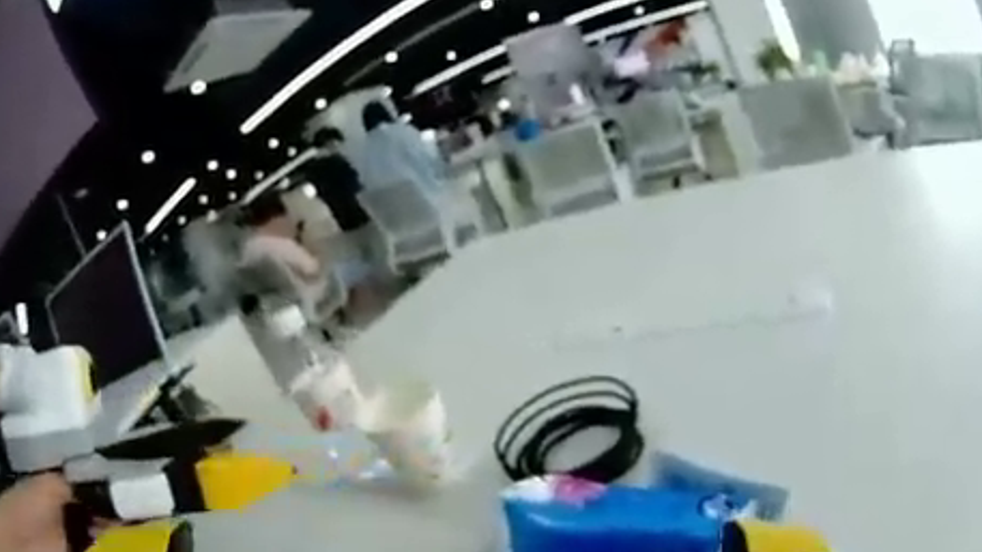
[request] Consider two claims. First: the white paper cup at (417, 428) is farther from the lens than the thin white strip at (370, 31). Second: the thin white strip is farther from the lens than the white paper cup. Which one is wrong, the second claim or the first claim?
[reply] The first claim
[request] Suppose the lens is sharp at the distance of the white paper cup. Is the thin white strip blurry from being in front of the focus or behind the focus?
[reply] Behind the focus
